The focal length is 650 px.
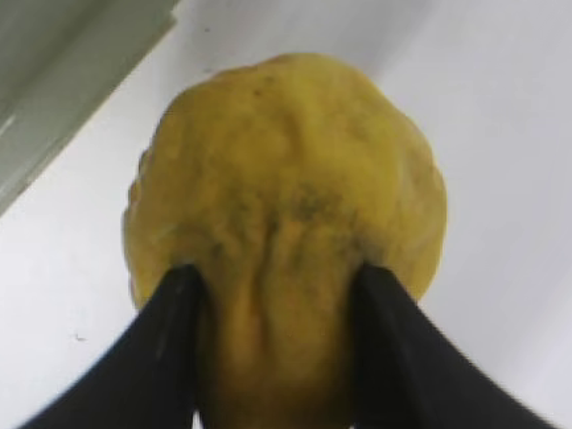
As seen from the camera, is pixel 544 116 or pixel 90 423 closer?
pixel 90 423

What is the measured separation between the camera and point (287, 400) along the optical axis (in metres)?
0.10

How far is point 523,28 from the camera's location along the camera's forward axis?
0.21m

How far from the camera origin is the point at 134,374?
3.29 inches

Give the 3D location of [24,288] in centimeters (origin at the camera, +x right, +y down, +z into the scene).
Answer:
(-7.9, 2.2, 19.8)

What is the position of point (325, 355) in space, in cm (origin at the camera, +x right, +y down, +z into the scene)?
(0.6, 2.1, 10.0)

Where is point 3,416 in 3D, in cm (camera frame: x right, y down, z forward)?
(-9.2, 6.5, 21.5)

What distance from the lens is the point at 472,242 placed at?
240 millimetres

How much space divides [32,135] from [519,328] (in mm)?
198

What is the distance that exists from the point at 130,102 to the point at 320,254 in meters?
0.10

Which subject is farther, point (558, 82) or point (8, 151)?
point (558, 82)

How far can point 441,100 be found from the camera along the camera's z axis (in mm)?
210

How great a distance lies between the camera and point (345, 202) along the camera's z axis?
0.11 metres

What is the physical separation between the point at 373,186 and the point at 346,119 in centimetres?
1.4

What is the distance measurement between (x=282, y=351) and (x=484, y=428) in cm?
3.4

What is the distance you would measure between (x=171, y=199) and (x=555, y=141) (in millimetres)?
166

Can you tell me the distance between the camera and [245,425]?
0.316 feet

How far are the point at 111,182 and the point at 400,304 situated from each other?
0.375ft

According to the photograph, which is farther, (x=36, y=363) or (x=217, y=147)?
(x=36, y=363)

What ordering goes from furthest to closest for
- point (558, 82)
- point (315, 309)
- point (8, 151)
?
point (558, 82), point (8, 151), point (315, 309)

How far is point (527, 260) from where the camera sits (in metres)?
0.25

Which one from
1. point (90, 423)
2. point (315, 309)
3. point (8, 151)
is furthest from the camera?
point (8, 151)

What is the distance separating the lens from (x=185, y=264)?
4.34 inches
